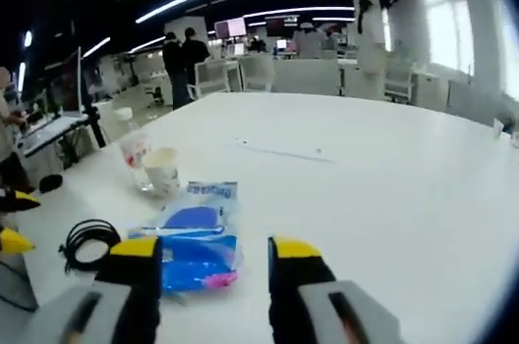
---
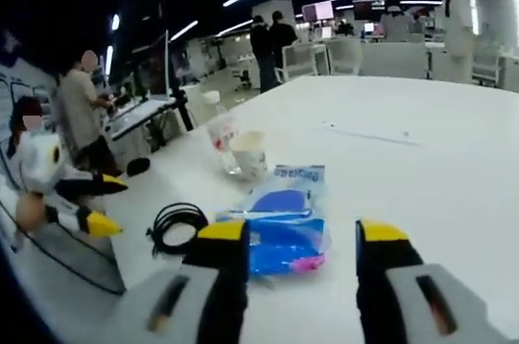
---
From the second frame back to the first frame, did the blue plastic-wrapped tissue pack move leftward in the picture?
Yes
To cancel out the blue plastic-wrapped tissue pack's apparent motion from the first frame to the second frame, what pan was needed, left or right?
Right
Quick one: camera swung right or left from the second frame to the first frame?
Right
